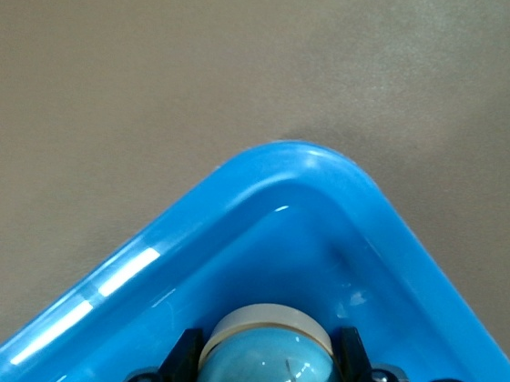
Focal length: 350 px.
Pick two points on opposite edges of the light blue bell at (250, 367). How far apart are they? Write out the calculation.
Real span: about 5.2 cm
Opposite edges: (198, 367), (338, 367)
Span in pixels = 338 - 198 = 140 px
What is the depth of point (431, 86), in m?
0.15
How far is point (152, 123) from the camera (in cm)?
14.9
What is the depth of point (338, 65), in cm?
14.5
